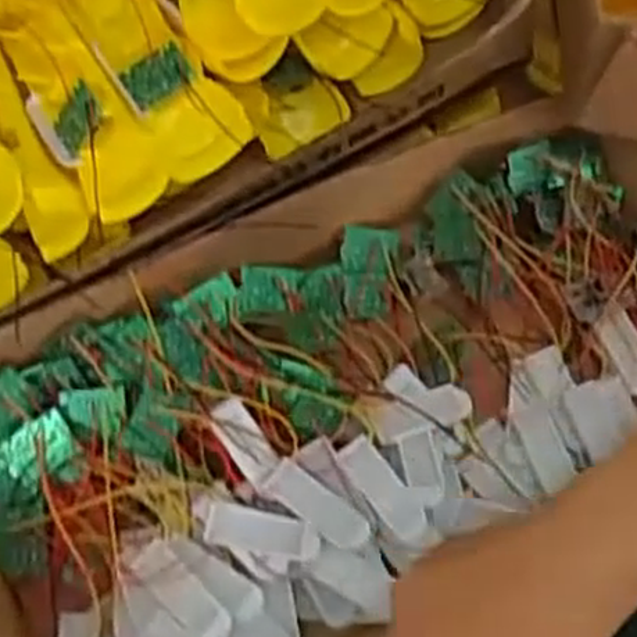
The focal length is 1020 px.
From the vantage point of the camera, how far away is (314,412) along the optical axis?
0.554 metres

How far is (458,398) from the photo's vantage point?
56.6 centimetres

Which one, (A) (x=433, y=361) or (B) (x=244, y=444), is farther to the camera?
(A) (x=433, y=361)

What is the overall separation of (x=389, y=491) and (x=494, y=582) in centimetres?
13.7

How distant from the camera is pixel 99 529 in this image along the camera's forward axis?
1.720 ft

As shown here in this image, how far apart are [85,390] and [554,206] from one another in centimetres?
28.5

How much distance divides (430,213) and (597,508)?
0.833ft

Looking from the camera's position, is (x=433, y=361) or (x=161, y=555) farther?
(x=433, y=361)

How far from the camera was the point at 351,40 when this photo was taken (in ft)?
1.776

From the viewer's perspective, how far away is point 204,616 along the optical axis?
503mm

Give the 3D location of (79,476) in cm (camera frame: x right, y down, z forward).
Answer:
(-12.4, 8.2, 53.0)

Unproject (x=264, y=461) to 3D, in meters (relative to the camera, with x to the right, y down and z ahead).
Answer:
(-0.028, 0.075, 0.536)

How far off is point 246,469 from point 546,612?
0.622 feet

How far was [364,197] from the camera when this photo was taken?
57.7cm

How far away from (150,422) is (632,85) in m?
0.306

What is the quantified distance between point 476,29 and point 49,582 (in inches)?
15.08

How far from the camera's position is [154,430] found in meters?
0.533

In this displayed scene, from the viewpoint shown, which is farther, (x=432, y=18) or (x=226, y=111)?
(x=432, y=18)

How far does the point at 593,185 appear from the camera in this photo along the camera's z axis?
0.601 meters

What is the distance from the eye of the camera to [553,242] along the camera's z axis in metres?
0.593

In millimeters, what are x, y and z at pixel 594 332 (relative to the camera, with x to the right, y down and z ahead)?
(156, 8, 579)
